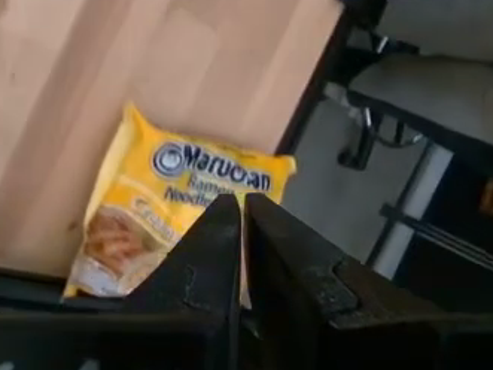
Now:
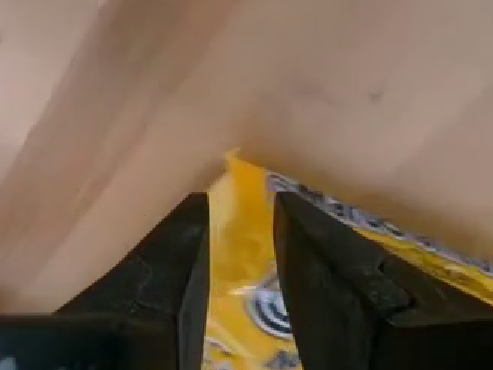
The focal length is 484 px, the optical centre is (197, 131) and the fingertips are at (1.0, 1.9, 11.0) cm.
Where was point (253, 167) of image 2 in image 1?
[139, 116]
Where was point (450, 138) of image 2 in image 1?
[204, 89]
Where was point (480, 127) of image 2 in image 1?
[213, 83]
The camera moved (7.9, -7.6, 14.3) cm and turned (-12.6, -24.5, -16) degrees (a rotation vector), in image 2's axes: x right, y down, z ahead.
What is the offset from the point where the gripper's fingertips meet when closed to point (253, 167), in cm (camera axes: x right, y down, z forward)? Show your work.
In image 1: (139, 116)
Lens distortion: small
Without the rotation = (139, 116) rotated by (12.6, 24.5, 16) degrees = (374, 17)
Shift in y = 17 - 167 = -150 px
Pixels from centre = 17 - 131 = -114 px
Depth = (focal length * move down - pixels from centre * move ahead) / shift = (484 * (-7.6) - (-114) * 14.3) / (-150) = (-3678.4 - (-1630.2)) / (-150) = -2048.2 / (-150) = 13.7 cm
Right of the camera = (x - centre x) * depth / focal length = (253 - 197) * 13.7 / 484 = 1.6 cm
Down from the camera = (y - centre y) * depth / focal length = (167 - 131) * 13.7 / 484 = 1.0 cm
From the fingertips = (right, down, depth) - fingertips = (1.6, 1.0, 13.7) - (1.0, 1.9, 11.0) = (0.6, -0.9, 2.7) cm
Is that point where the fingertips would close? no
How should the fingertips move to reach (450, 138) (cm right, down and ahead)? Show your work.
In image 1: (204, 89)
Lens distortion: small
Without the rotation = (204, 89) rotated by (12.6, 24.5, 16) degrees = (460, 3)
Shift in y = 3 - 138 = -135 px
Pixels from centre = 3 - 131 = -128 px
Depth = (focal length * move down - pixels from centre * move ahead) / shift = (484 * (-7.6) - (-128) * 14.3) / (-135) = (-3678.4 - (-1830.4)) / (-135) = -1848 / (-135) = 13.7 cm
Right of the camera = (x - centre x) * depth / focal length = (450 - 197) * 13.7 / 484 = 7.2 cm
Down from the camera = (y - centre y) * depth / focal length = (138 - 131) * 13.7 / 484 = 0.2 cm
From the fingertips = (right, down, depth) - fingertips = (7.2, 0.2, 13.7) - (1.0, 1.9, 11.0) = (6.2, -1.7, 2.7) cm
Is that point where the fingertips would close? no
